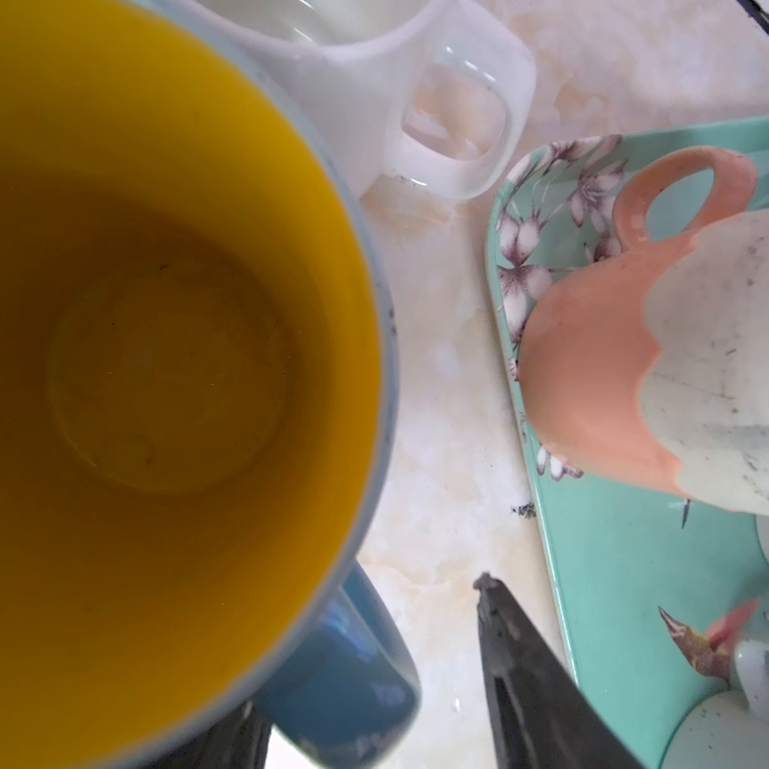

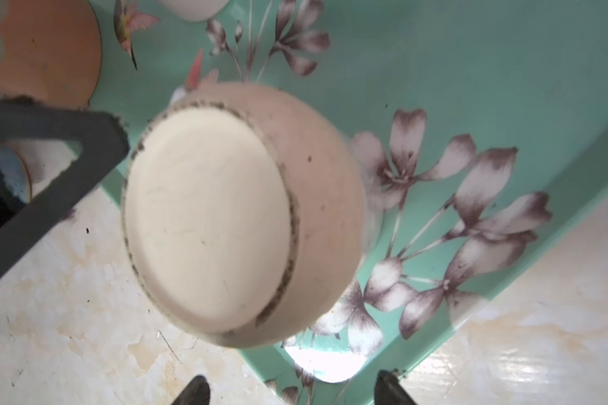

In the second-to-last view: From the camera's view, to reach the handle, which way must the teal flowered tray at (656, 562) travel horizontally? left
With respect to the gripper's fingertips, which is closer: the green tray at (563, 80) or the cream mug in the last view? the cream mug
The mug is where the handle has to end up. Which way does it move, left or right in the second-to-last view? right
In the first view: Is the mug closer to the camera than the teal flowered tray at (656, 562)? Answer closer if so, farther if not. closer
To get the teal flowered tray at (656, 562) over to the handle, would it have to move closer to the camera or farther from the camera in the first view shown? closer
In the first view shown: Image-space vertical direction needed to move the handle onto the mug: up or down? down
